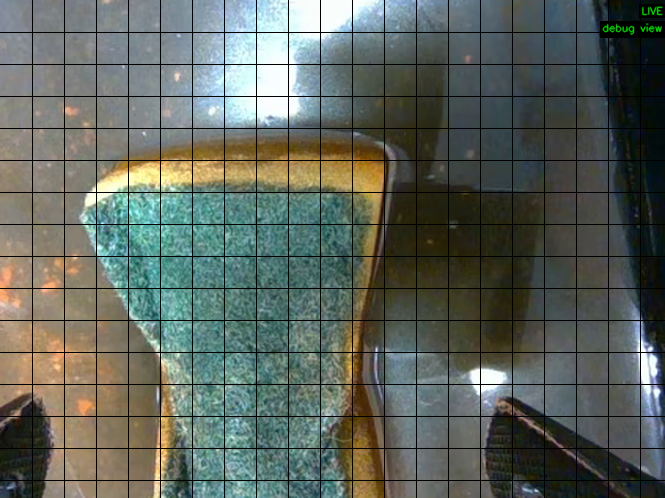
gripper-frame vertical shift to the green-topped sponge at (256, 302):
23 millimetres up
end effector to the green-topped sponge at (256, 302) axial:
5 millimetres
